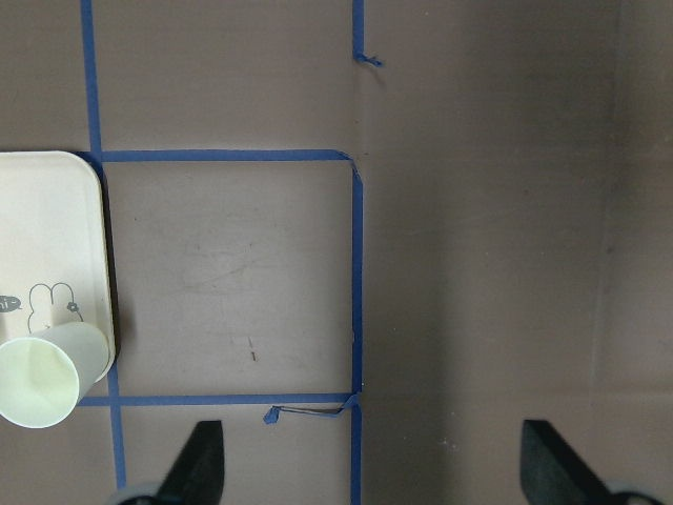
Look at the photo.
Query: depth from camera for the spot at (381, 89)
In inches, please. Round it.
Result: 17 in
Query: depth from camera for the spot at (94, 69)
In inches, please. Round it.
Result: 17 in
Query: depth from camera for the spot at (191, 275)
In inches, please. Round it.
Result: 18 in
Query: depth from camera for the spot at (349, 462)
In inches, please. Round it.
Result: 20 in
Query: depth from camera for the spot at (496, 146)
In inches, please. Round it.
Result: 18 in
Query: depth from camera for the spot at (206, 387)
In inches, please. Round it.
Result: 19 in
